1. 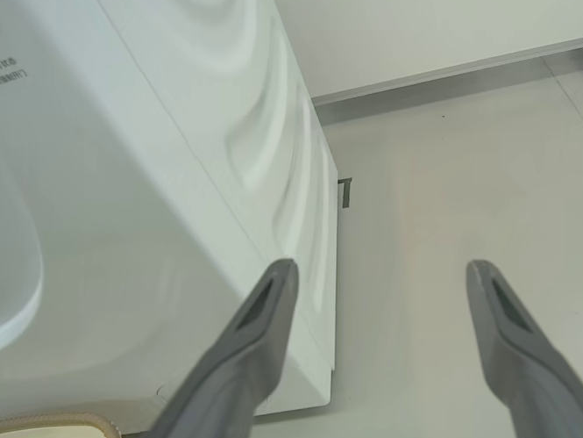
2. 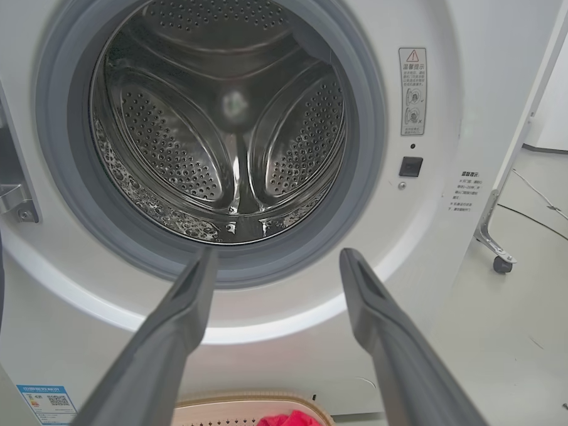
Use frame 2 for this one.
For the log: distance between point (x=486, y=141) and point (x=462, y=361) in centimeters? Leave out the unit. 56.0
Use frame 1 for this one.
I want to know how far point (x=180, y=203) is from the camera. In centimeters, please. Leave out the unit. 26.8
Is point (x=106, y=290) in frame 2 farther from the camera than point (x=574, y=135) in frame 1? No.
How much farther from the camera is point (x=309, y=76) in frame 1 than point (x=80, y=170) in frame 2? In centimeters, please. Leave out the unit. 54.8
